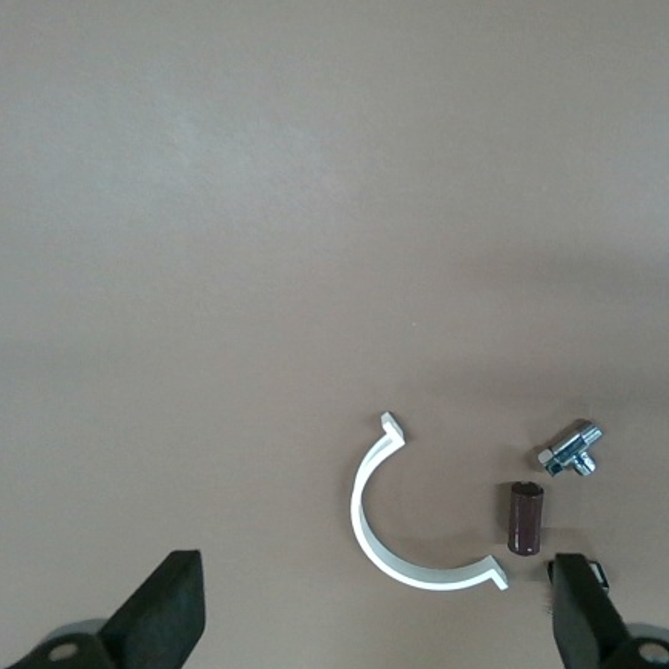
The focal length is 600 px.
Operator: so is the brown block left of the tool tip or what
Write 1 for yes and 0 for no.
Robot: 0
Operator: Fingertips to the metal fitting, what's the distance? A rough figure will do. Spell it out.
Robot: thirty-nine centimetres
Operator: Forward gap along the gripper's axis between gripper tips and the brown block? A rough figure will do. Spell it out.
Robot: thirty-seven centimetres
